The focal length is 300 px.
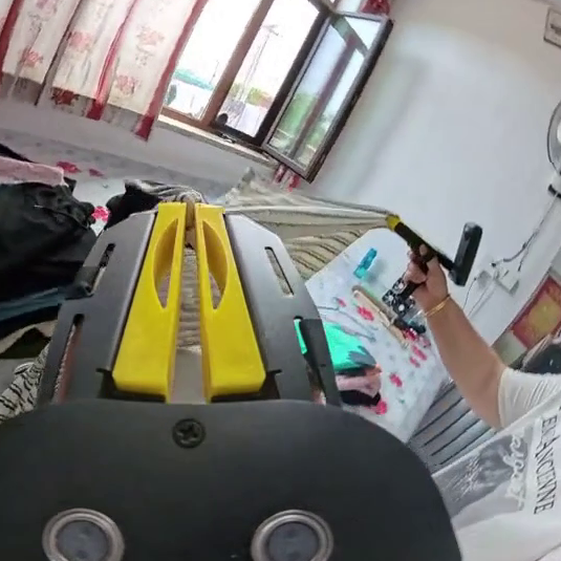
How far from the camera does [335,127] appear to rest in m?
2.072

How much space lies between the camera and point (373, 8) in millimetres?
1759

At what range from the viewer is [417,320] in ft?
6.895

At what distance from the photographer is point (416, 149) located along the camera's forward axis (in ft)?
6.565

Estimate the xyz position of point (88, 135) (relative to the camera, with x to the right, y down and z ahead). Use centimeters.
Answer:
(-109.7, -81.8, 131.8)

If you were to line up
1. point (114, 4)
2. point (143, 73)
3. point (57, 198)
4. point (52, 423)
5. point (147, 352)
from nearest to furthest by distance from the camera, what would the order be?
point (52, 423) < point (147, 352) < point (57, 198) < point (114, 4) < point (143, 73)

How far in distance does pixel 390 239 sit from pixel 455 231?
493 millimetres

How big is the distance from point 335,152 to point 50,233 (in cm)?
234.4

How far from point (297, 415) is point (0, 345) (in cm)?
72.4

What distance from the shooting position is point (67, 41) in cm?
84.9

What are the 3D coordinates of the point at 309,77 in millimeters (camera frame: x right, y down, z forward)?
(350, -1681, 2161)

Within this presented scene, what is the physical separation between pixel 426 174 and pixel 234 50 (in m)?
1.665

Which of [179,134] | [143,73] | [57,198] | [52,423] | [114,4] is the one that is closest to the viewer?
[52,423]

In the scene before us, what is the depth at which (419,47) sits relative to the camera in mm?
1776

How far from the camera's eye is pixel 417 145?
1.989 m

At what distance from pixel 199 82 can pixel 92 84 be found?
33.23 inches

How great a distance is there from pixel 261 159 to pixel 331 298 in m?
1.256

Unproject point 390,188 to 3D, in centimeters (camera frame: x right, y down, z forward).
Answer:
(87.1, -65.1, 217.6)

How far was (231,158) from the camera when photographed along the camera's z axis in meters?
2.089

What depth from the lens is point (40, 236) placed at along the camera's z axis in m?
0.442

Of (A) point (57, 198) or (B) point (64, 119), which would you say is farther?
(B) point (64, 119)

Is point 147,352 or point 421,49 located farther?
point 421,49

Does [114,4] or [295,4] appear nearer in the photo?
[114,4]
